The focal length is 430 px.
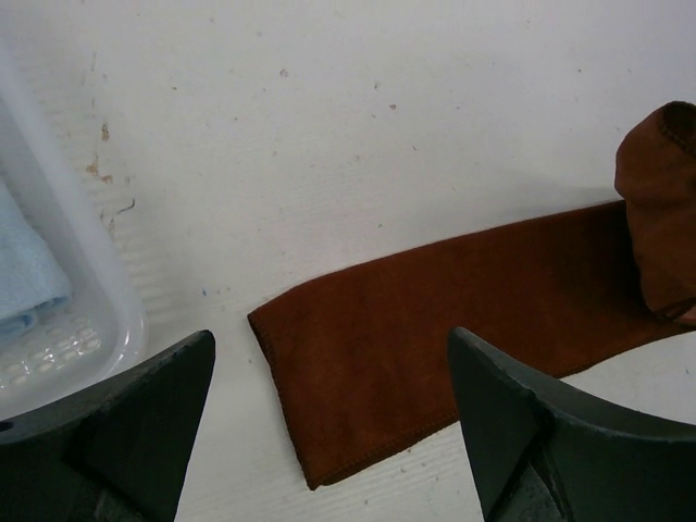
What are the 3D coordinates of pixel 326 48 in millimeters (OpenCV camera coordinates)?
(-28, -211, 411)

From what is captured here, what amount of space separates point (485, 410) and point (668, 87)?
0.602m

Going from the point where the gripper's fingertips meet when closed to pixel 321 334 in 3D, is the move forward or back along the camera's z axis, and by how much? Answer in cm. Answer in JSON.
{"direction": "forward", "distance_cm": 18.3}

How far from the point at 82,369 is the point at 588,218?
0.466 m

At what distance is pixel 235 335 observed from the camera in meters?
0.326

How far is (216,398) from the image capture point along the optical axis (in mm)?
311

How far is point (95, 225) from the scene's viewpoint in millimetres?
224

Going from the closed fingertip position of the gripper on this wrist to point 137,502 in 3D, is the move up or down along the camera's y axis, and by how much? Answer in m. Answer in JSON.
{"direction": "down", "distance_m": 0.028}

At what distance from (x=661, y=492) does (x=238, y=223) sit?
0.330 m

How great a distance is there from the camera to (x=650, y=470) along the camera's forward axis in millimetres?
51

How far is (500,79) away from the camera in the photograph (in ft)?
1.496

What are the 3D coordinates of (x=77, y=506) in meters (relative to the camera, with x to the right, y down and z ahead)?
(-0.048, 0.042, 0.072)

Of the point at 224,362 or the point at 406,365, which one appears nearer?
the point at 224,362

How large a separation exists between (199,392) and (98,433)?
55 mm

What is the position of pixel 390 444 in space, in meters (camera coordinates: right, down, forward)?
(0.027, 0.137, 0.322)

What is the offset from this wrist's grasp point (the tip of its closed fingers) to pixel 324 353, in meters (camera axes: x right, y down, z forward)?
(-0.015, 0.045, 0.179)

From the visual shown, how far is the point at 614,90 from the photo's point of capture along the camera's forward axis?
0.496 metres

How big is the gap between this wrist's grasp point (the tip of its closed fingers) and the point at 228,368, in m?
0.199

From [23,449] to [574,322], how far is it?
1.358 feet

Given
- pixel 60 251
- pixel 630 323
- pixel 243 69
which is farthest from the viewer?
pixel 630 323

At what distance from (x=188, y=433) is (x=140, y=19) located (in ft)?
1.281

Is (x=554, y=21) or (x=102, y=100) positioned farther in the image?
(x=554, y=21)

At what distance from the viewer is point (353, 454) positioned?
31.3 centimetres

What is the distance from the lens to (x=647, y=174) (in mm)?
311

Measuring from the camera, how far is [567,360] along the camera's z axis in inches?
14.89

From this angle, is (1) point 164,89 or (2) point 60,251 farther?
(1) point 164,89

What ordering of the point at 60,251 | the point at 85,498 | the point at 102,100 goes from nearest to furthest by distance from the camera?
the point at 85,498 → the point at 60,251 → the point at 102,100
